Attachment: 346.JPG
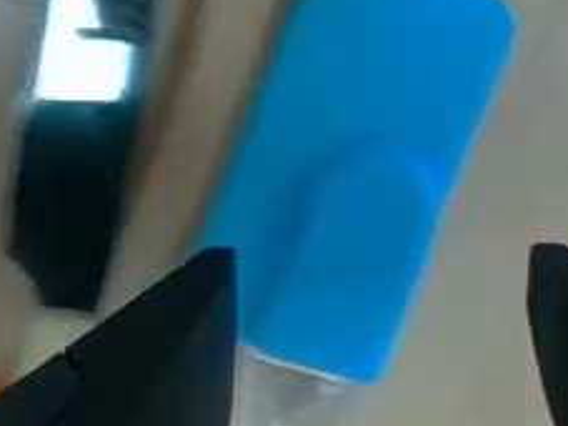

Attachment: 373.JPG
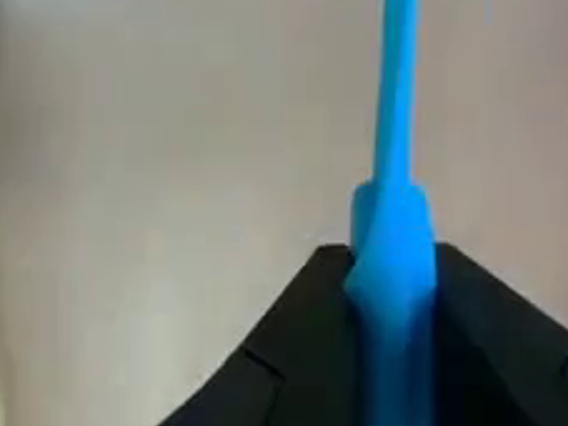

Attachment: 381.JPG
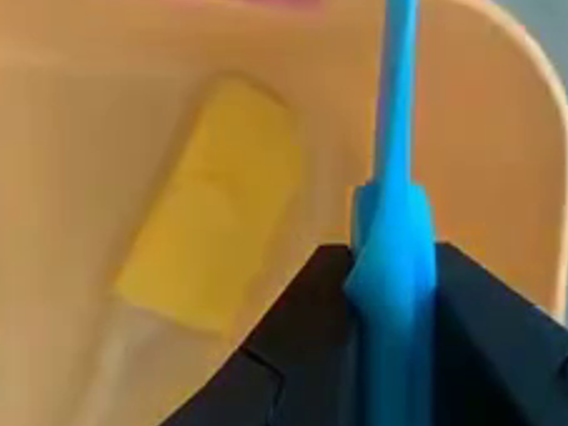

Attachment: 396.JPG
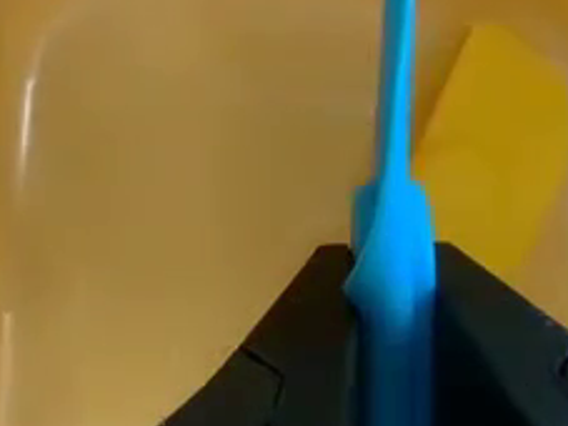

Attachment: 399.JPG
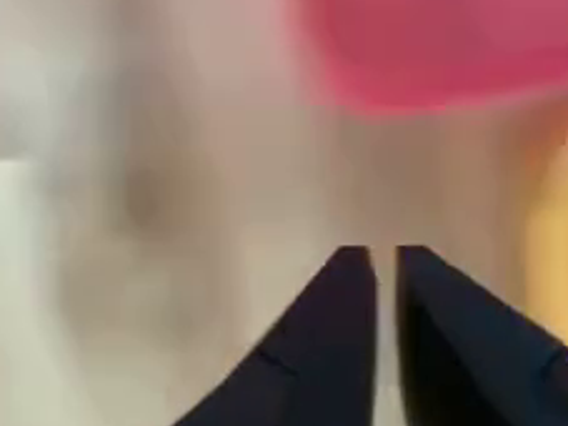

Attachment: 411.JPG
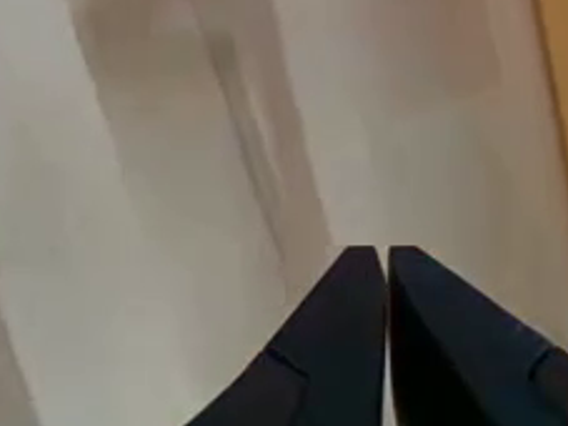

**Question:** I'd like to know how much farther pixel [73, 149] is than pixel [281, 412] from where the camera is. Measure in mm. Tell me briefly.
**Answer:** Around 172 mm deeper.

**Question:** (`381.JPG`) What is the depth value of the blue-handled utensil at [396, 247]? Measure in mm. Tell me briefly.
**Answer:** Roughly 90 mm from the viewpoint.

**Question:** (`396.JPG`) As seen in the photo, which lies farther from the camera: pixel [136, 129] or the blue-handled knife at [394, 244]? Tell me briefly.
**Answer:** pixel [136, 129]

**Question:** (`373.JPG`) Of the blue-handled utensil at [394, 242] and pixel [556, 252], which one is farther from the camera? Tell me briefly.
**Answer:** Pixel [556, 252] lies farther out.

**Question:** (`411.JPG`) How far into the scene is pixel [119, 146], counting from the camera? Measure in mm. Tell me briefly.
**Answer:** The depth is 241 mm.

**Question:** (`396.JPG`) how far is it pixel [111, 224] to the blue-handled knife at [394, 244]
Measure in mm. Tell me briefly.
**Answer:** 60 mm or so.

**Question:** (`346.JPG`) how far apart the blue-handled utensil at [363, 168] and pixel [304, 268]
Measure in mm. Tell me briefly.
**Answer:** Approximately 17 mm.

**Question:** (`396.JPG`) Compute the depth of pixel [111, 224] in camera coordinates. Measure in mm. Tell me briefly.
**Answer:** Depth: 134 mm.

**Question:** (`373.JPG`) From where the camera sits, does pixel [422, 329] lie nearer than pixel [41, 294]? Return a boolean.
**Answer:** true

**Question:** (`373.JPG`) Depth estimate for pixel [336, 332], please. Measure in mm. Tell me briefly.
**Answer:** Close to 80 mm.

